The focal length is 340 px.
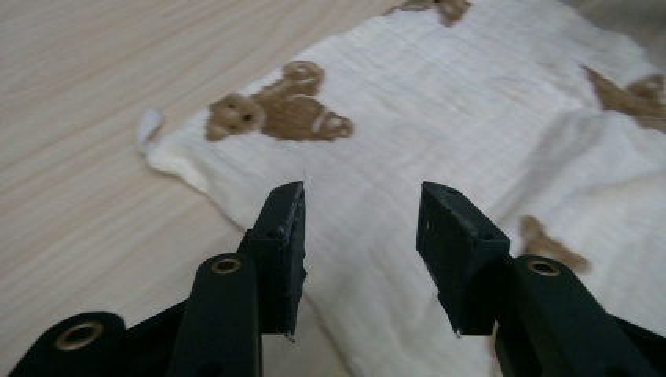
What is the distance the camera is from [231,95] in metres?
0.20

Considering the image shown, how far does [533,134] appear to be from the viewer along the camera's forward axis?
19.5cm

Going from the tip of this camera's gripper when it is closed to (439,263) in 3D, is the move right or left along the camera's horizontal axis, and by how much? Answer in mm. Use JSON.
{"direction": "right", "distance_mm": 17}

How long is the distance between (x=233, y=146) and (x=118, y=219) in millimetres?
64

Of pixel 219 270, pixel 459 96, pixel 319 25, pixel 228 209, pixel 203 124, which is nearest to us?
pixel 219 270

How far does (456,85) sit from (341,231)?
123 mm

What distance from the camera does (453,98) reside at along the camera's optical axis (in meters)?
0.20

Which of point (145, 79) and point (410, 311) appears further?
point (145, 79)

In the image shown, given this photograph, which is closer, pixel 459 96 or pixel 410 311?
pixel 410 311

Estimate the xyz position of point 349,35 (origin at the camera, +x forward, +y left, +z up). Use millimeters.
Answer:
(228, -12, 103)

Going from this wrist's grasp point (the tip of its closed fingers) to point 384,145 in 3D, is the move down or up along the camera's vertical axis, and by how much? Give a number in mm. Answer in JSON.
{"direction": "up", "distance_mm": 30}

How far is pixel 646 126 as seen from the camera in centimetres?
20.3

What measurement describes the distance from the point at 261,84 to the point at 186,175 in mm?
71

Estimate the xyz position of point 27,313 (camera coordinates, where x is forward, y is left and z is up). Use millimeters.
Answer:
(136, 123, -51)

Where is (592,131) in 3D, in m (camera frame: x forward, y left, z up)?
(0.199, -0.154, 0.033)

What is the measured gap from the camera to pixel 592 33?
0.802ft

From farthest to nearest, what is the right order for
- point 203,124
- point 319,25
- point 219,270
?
point 319,25, point 203,124, point 219,270

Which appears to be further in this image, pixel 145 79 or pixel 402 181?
pixel 145 79

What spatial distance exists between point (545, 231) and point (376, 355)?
10.3 cm

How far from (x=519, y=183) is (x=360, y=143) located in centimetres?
8.6

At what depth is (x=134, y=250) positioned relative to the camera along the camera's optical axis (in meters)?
0.15

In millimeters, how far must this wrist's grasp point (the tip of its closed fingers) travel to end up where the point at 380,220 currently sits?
53

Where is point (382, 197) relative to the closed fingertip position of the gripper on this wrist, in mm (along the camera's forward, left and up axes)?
(57, -15, 2)

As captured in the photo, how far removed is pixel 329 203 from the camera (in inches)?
6.55

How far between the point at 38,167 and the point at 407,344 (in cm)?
19.5

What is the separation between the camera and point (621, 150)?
7.59 inches

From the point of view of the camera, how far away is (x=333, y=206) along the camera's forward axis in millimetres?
166
